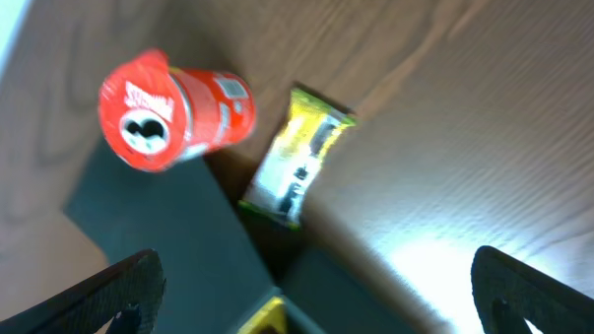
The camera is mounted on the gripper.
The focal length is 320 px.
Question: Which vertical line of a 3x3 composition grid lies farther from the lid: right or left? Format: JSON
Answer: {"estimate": "right"}

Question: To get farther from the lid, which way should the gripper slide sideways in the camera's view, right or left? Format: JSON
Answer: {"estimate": "right"}

